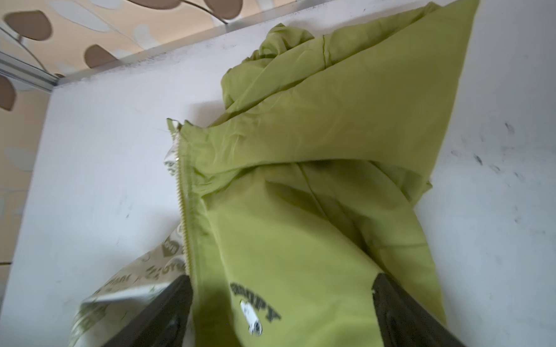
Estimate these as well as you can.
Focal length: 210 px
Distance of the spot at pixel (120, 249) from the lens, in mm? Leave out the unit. 343
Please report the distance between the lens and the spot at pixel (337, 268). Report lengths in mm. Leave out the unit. 142
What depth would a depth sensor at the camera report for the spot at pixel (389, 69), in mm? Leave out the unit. 145
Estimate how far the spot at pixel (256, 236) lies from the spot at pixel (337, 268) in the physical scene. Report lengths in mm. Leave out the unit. 63
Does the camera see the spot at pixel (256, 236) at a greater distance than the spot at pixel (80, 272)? No
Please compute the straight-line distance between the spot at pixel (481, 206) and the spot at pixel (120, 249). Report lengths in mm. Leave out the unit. 469
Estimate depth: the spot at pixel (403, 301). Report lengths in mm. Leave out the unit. 71
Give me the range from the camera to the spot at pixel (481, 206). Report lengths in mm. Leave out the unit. 188
